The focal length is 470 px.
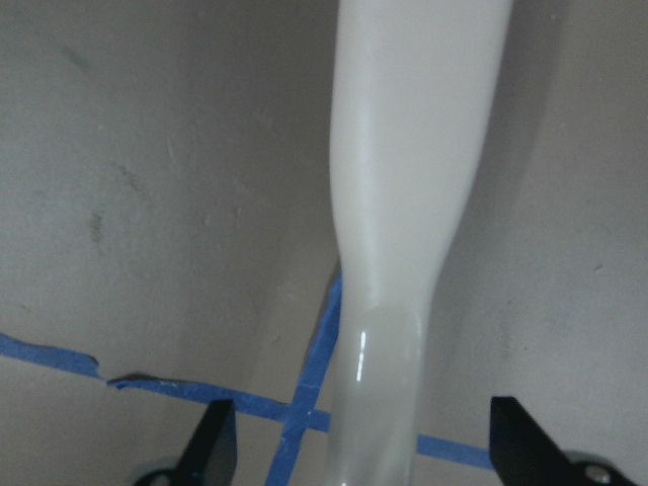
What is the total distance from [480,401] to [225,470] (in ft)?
0.377

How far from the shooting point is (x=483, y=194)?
168mm

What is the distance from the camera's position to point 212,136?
16.1 cm

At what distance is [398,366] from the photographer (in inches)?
5.95

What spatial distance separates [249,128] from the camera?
160 millimetres

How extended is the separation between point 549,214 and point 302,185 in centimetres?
9.0

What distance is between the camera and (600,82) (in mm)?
157

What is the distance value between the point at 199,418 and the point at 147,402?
2.2cm

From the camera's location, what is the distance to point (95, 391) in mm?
191

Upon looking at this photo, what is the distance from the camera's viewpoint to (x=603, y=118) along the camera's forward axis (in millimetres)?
161

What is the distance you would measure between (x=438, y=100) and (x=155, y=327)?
0.441 feet

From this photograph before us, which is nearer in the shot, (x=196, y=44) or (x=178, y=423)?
(x=196, y=44)

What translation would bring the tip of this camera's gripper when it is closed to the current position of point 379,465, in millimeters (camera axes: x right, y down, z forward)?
(8, 24, 14)

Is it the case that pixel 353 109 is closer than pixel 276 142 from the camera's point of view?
Yes

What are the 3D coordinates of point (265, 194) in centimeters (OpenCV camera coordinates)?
(-2.1, -1.8, 16.8)

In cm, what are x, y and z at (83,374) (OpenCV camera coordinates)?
(-9.7, 5.2, 18.9)

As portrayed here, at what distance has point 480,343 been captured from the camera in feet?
0.615

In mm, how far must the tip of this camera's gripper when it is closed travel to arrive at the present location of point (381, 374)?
19

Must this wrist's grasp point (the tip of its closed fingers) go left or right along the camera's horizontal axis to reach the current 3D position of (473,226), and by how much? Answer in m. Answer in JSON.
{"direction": "right", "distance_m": 0.042}

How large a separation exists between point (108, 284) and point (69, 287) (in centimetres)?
1.5

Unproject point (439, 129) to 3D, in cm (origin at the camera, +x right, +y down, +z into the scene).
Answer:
(2.8, -2.9, 11.6)

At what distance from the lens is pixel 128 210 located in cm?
16.8

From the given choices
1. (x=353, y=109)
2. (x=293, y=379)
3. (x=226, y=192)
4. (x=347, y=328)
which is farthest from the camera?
(x=293, y=379)

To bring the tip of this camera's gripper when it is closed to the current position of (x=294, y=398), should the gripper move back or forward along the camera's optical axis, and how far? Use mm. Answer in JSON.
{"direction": "forward", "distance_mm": 33}

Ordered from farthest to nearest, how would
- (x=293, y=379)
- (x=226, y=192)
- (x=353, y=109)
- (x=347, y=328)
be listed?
1. (x=293, y=379)
2. (x=226, y=192)
3. (x=347, y=328)
4. (x=353, y=109)

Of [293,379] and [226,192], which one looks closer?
[226,192]

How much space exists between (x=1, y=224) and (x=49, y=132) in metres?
0.040
